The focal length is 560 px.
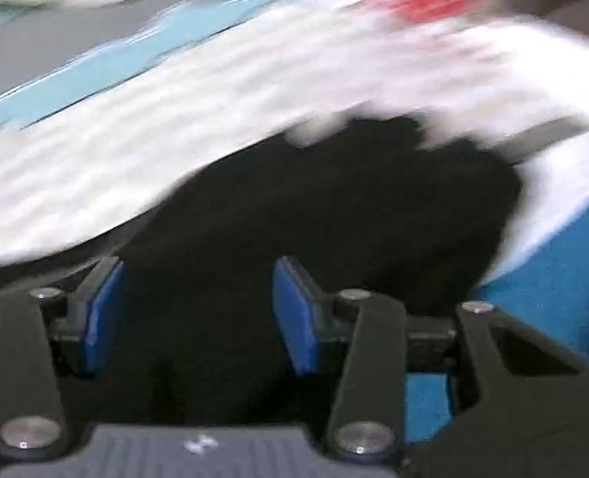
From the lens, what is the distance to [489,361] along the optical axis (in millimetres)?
79

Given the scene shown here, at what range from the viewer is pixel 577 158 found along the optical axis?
0.29 metres

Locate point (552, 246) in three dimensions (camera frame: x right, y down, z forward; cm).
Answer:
(12.6, 0.8, 25.6)

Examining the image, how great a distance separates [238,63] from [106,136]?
0.376ft

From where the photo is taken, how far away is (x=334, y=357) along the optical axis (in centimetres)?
9.5

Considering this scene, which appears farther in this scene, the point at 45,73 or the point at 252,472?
the point at 45,73

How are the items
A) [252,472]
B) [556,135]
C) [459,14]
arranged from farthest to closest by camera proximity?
[459,14]
[556,135]
[252,472]

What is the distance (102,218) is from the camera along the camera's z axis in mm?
293

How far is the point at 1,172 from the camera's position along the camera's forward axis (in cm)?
34.6

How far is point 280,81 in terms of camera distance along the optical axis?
14.76 inches

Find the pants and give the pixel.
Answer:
(362, 196)

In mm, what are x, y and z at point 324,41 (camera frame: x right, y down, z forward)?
(25, -147, 409)

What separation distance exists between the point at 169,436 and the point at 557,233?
0.25m

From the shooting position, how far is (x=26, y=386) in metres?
0.07

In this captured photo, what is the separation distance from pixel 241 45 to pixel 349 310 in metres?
0.37

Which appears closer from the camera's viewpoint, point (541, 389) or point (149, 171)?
point (541, 389)

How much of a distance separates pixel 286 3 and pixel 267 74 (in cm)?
12.7

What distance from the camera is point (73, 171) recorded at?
333mm
